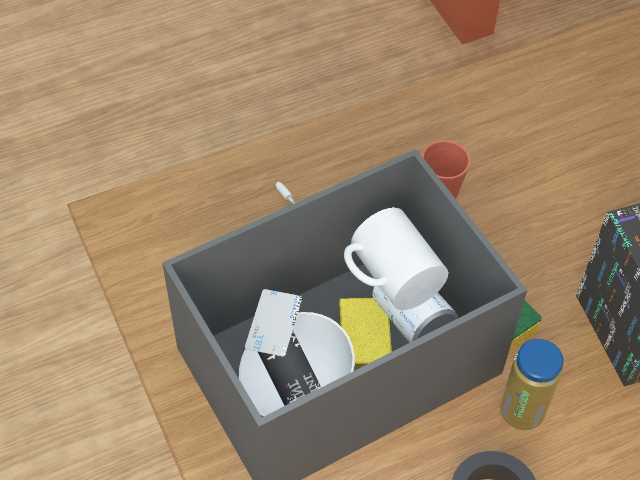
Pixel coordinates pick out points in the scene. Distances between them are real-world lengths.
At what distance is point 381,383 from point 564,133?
0.655m

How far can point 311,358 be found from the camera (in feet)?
5.299

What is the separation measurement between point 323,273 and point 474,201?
283 mm

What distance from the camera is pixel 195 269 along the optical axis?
1.501m

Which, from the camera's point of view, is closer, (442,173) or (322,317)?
(322,317)

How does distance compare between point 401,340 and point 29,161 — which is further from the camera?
point 29,161

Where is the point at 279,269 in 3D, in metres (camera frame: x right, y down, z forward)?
(-0.056, 0.041, 1.611)

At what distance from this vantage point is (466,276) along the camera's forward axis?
158.0cm

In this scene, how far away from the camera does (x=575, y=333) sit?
5.473 feet

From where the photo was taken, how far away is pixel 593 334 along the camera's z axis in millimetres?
1668

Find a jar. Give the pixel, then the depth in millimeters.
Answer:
[531,384], 1472 millimeters

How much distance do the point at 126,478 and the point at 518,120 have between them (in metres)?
1.065

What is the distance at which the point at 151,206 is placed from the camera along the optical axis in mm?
1786

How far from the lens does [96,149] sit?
9.163 ft

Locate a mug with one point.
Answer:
(396,259)

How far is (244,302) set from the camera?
1630 millimetres

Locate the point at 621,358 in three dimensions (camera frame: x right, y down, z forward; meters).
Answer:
(0.417, 0.164, 1.604)

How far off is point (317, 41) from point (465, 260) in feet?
5.112
